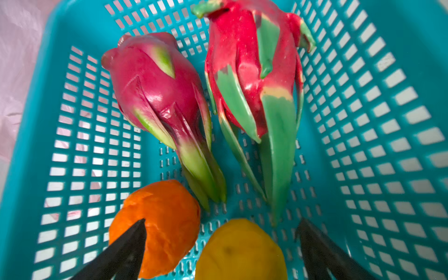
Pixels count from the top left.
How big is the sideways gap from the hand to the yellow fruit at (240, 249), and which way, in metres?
0.011 m to the right.

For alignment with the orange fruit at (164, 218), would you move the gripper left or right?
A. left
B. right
A

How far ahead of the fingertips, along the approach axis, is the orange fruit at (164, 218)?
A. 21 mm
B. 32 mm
A

